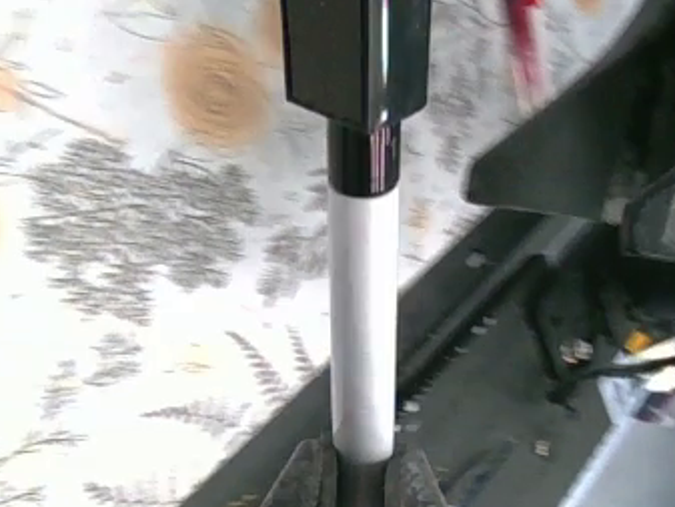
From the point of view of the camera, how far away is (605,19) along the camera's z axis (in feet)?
1.62

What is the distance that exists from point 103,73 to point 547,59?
0.25m

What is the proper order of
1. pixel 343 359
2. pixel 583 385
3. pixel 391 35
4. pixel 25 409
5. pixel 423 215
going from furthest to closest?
pixel 583 385, pixel 423 215, pixel 25 409, pixel 343 359, pixel 391 35

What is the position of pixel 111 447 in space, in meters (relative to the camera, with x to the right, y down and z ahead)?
(-0.072, 0.062, 0.271)

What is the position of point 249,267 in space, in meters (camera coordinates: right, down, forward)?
(-0.031, 0.006, 0.313)

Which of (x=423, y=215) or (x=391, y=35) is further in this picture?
(x=423, y=215)

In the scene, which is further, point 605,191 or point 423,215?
point 423,215

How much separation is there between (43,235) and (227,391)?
84 mm

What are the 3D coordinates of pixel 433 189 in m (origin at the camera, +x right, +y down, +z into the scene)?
(0.043, -0.027, 0.384)

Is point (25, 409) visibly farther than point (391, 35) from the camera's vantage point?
Yes

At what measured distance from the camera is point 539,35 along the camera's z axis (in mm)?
445

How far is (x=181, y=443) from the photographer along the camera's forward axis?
28.8 centimetres

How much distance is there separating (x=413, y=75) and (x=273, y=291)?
224 millimetres

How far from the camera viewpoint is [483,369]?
40.3 centimetres

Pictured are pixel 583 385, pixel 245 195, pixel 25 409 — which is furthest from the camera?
pixel 583 385

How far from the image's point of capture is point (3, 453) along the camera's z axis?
247 millimetres

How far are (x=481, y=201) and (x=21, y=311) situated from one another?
0.473 ft

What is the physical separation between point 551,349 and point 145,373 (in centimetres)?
22.7

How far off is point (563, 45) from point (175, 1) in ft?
0.79

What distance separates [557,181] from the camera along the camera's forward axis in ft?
0.93

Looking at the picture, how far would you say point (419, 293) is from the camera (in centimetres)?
40.0

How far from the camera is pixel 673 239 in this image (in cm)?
19.0

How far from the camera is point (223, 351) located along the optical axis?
0.30 metres
